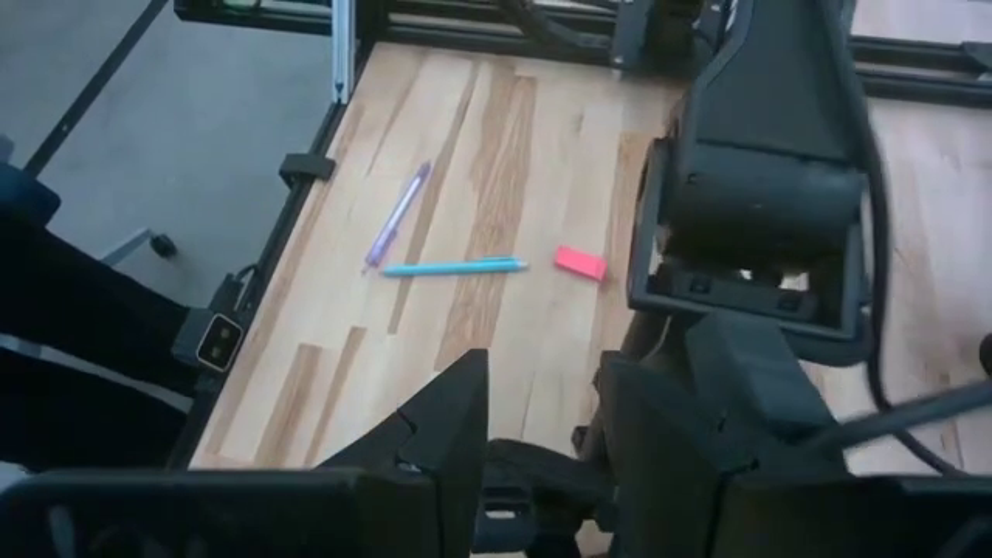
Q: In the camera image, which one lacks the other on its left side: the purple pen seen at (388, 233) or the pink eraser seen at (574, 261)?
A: the purple pen
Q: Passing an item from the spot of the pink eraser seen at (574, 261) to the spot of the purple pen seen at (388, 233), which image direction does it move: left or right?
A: left
